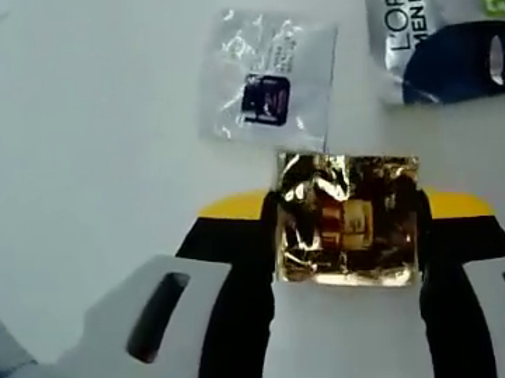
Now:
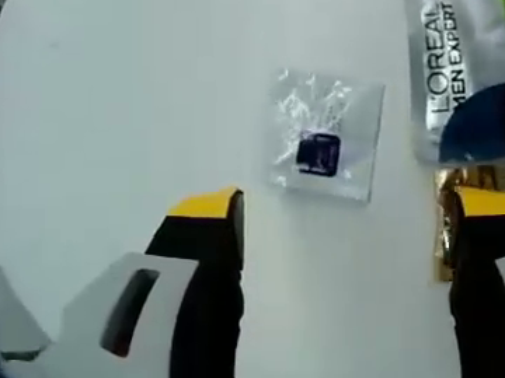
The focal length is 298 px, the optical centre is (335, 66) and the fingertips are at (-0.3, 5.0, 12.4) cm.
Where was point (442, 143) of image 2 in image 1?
[405, 84]
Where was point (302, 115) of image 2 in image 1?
[248, 57]
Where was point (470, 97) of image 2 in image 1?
[432, 34]
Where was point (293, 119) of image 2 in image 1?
[238, 63]
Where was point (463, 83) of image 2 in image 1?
[424, 20]
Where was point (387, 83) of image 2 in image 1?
[341, 22]
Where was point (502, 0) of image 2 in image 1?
out of view
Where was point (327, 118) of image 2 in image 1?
[275, 59]
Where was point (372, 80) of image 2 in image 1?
[325, 19]
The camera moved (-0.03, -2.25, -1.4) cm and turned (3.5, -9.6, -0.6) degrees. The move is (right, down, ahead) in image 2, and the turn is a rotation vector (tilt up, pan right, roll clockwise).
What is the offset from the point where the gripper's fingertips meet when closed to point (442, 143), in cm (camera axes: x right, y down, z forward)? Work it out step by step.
Match in image 1: (405, 84)
Lens distortion: too large to triangulate
Depth by eye ~ 14.2 cm
Right of the camera ~ 5.4 cm
Down from the camera ~ 3.9 cm
From the fingertips = (right, down, depth) - fingertips = (5.4, 3.9, 14.2) - (-0.3, 5.0, 12.4) = (5.7, -1.1, 1.8) cm
Would the fingertips close on that exact spot? no
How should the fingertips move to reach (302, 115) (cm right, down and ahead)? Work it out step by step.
Match in image 1: (248, 57)
Lens distortion: small
Without the rotation = (248, 57) rotated by (-3.5, 9.6, 0.6) degrees = (300, 75)
Shift in y = 75 - 115 = -40 px
Pixels from centre = 75 - 66 = 9 px
Depth = (focal length * move down - pixels from centre * move ahead) / shift = (298 * (-2.25) - 9 * (-1.4)) / (-40) = (-670.5 - (-12.6)) / (-40) = -657.9 / (-40) = 16.4 cm
Right of the camera = (x - centre x) * depth / focal length = (302 - 335) * 16.4 / 298 = -1.8 cm
Down from the camera = (y - centre y) * depth / focal length = (115 - 66) * 16.4 / 298 = 2.7 cm
From the fingertips = (right, down, depth) - fingertips = (-1.8, 2.7, 16.4) - (-0.3, 5.0, 12.4) = (-1.5, -2.3, 4.0) cm
Would the fingertips close on that exact spot? no
